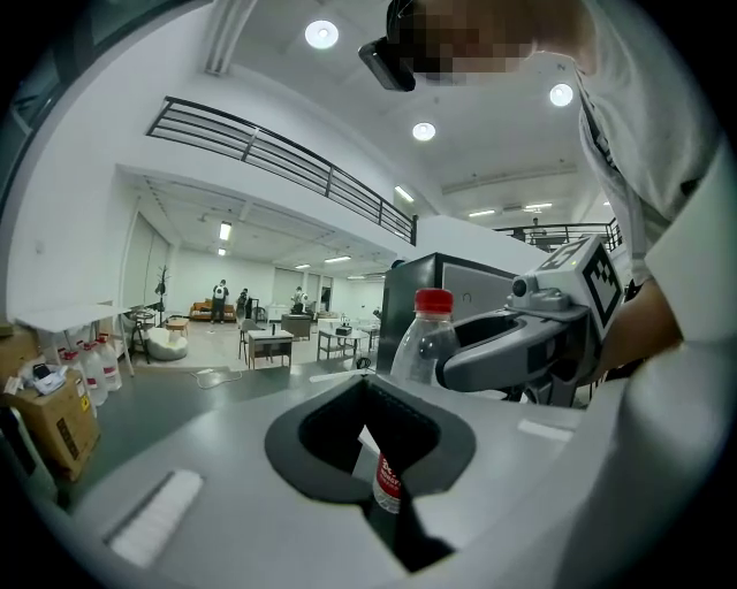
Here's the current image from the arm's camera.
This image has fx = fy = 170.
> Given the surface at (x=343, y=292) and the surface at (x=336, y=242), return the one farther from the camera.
the surface at (x=343, y=292)
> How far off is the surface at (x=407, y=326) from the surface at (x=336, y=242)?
412 centimetres
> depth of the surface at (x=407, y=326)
51 centimetres
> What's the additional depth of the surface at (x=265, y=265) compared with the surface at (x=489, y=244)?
295 centimetres
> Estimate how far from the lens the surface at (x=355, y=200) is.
367 centimetres
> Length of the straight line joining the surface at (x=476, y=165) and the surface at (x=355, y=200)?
452 centimetres
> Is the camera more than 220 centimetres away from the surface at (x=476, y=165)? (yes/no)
yes
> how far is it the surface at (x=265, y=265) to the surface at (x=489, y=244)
775 centimetres
